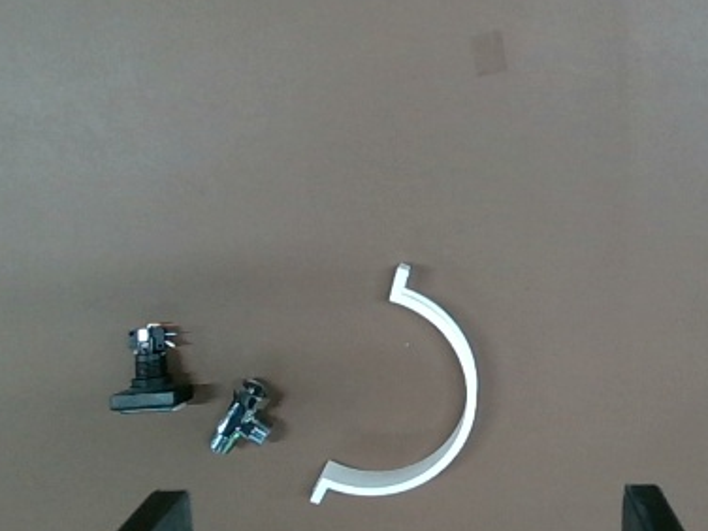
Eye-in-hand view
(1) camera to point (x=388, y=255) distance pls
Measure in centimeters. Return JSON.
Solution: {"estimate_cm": 55}
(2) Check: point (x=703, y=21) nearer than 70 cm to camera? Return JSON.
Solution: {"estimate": true}
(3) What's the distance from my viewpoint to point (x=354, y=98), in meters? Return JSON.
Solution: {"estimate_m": 0.54}
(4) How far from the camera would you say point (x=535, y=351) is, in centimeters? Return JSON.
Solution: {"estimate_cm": 55}
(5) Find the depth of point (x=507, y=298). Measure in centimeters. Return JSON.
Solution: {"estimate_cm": 54}
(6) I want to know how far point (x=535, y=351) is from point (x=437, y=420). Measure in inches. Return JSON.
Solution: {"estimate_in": 4}
